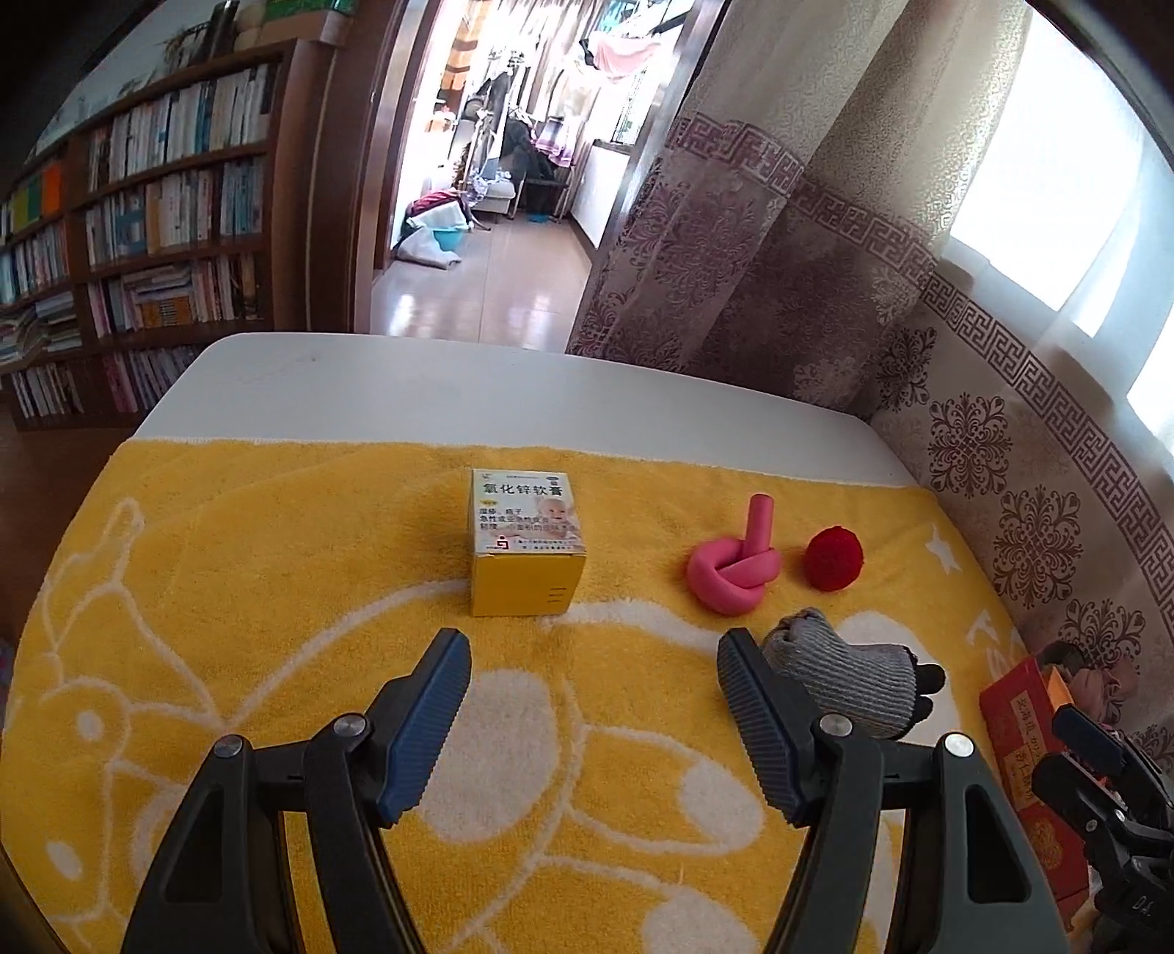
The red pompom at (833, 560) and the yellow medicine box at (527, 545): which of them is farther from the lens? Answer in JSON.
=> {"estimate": "red pompom"}
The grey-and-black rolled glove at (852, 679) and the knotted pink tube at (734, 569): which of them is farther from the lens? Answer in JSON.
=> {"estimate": "knotted pink tube"}
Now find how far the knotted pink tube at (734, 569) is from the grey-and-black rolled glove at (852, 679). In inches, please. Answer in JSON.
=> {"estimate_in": 3.5}
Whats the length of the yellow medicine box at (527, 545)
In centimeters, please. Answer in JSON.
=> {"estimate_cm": 6.4}
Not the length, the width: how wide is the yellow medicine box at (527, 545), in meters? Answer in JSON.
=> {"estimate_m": 0.044}
